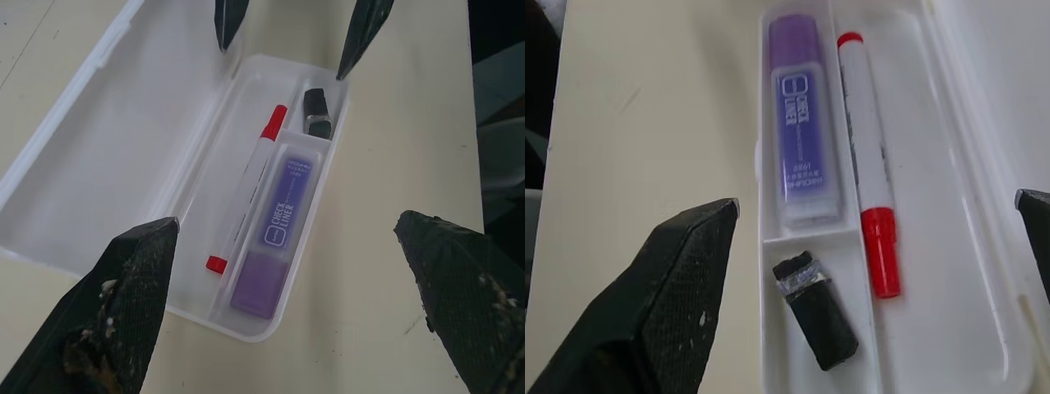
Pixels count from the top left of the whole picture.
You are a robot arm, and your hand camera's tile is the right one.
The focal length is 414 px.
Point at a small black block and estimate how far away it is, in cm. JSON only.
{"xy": [817, 318], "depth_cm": 14.6}
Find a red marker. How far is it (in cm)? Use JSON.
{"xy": [867, 166], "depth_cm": 18.4}
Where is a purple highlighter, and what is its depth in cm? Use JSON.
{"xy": [801, 140], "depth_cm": 17.8}
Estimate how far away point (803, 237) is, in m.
0.170
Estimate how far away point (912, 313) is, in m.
0.159
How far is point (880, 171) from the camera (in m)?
0.183
